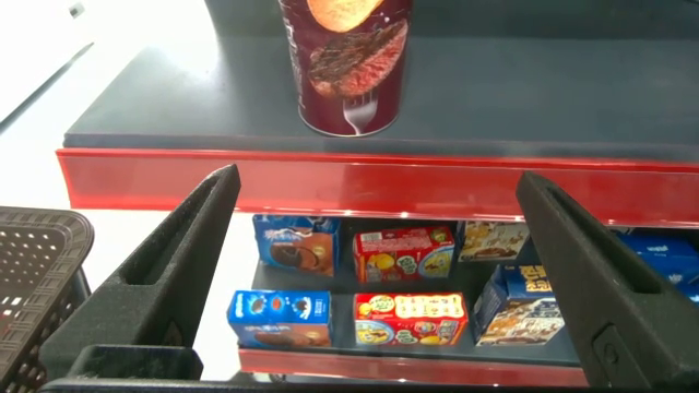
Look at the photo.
- What is the distance between the camera and the point at x=372, y=42? Reply in plain English.
- From the lens, the point at x=372, y=42 is about 15.7 cm away.
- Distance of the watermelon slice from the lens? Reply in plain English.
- No watermelon slice in view, so I can't say.
- Give the pixel coordinates of a maroon can.
- x=347, y=60
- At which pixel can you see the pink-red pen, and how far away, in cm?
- I can't spot any pink-red pen.
- Quick one: the point at x=417, y=253 nearer the lens than the point at x=628, y=104?
- no
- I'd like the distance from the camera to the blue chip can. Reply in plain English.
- I can't find the blue chip can in this picture.
